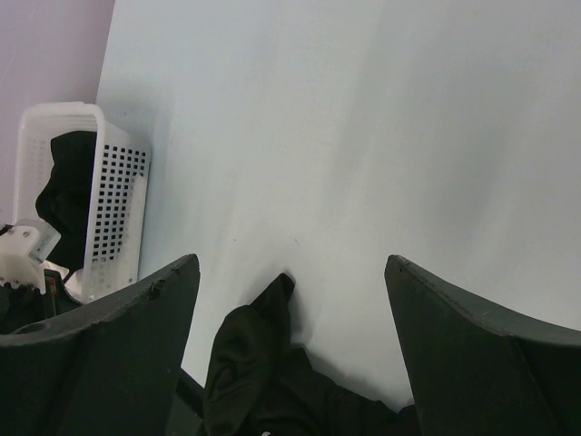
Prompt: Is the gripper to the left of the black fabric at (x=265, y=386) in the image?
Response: Nope.

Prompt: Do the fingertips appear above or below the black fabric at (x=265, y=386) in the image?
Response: Above.

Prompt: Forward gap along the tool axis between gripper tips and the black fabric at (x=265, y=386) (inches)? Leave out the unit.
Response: 0.6

